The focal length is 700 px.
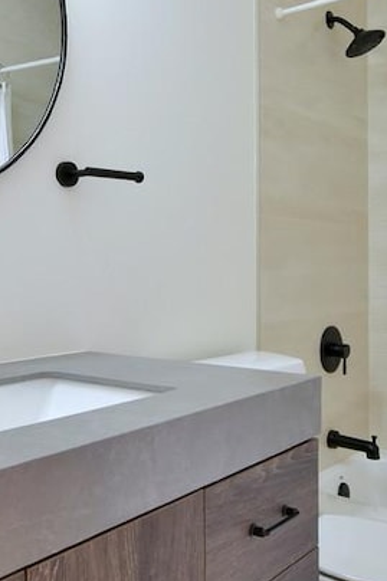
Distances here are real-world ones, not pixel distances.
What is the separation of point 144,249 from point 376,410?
4.91ft

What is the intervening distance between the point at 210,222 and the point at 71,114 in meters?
0.55

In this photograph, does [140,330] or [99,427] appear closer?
[99,427]

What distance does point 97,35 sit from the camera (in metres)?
1.51

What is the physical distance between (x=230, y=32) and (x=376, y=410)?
1.58m

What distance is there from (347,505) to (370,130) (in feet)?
4.69

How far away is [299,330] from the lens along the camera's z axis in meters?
2.27

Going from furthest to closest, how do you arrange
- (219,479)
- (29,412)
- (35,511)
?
(29,412) → (219,479) → (35,511)

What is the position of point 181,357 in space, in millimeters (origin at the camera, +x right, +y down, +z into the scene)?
(-27, 162, 1773)

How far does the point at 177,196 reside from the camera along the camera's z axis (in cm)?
175

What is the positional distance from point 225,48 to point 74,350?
0.97 meters

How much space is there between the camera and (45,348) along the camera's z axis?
1.41 meters

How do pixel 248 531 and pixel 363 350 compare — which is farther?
pixel 363 350

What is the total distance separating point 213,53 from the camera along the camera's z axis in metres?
1.86

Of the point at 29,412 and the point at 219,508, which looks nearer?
the point at 219,508

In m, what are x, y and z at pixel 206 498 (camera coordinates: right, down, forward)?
(0.02, 0.27, 0.93)

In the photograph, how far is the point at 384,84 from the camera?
2679 millimetres

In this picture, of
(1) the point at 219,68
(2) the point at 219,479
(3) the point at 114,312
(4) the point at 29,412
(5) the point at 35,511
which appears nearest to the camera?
(5) the point at 35,511

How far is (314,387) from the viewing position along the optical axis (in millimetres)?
1142

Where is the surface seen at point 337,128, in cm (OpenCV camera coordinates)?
(52, -59, 249)

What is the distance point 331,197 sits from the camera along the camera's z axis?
2.46m

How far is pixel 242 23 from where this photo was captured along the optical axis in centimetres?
197

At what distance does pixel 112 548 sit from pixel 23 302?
673 mm
